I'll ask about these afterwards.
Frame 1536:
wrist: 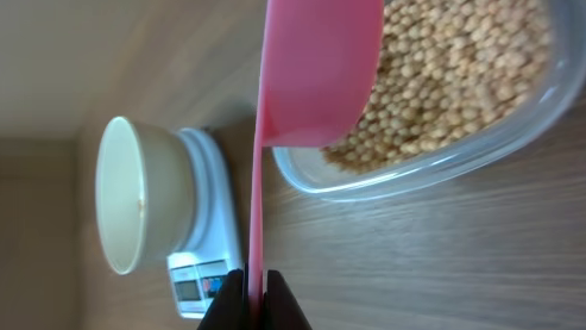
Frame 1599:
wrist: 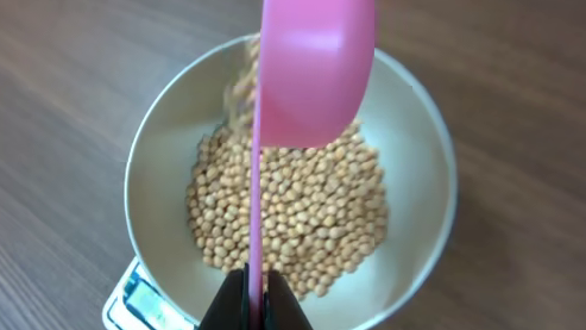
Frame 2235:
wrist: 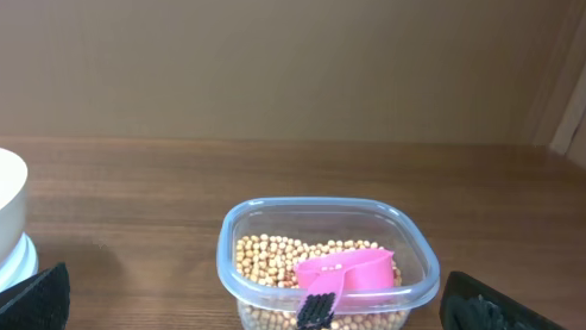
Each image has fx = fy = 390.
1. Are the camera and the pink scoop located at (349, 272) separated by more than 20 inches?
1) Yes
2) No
2
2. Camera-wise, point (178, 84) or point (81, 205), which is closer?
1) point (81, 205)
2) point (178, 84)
1
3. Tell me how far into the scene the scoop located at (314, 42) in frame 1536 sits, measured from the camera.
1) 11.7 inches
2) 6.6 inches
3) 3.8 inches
3
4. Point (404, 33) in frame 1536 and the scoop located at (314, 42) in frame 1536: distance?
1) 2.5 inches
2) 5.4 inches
2
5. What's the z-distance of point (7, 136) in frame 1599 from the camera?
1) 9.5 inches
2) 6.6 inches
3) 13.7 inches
3
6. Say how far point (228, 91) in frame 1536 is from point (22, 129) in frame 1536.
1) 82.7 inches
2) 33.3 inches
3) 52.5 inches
2
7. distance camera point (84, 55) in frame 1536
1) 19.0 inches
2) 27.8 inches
2
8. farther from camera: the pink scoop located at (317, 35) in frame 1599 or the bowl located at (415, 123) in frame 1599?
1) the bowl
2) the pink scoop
1
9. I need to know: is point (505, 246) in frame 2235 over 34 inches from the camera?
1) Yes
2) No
2
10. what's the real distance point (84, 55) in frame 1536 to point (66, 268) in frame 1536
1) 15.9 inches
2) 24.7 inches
2
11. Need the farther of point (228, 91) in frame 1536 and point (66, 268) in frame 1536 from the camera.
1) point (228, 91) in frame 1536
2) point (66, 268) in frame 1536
2
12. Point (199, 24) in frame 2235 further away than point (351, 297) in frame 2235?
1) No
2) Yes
2
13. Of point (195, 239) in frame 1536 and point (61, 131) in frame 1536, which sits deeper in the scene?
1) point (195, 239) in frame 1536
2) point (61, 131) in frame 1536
2
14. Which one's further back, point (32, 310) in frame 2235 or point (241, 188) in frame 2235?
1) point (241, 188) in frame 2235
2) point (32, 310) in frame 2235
1
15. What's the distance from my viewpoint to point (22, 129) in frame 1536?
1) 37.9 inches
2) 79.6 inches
1
